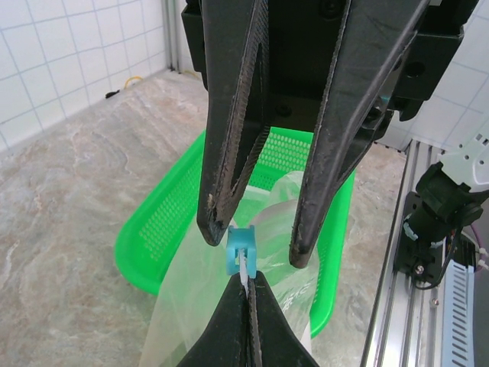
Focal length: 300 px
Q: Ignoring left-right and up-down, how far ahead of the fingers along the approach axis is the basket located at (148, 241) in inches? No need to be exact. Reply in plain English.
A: Close to 10 in.
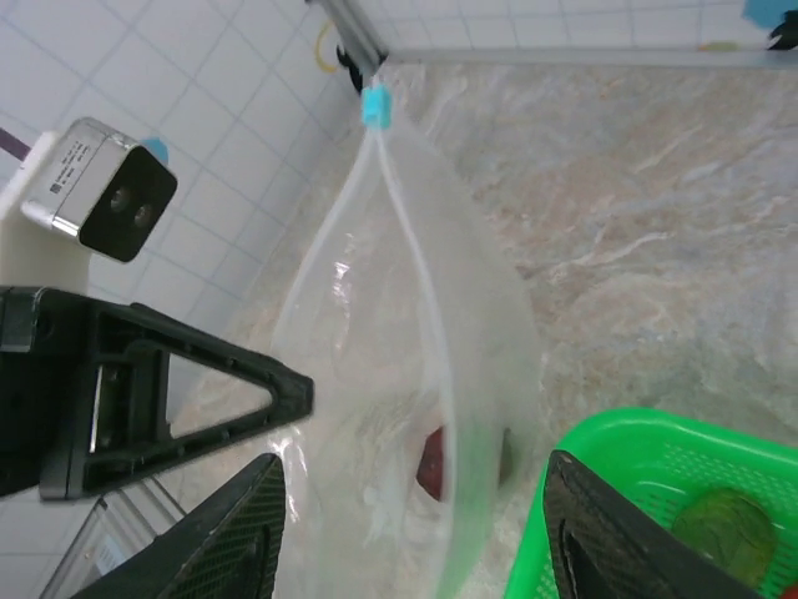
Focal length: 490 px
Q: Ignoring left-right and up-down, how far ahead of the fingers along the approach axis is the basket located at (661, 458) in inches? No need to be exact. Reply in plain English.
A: Close to 8 in.
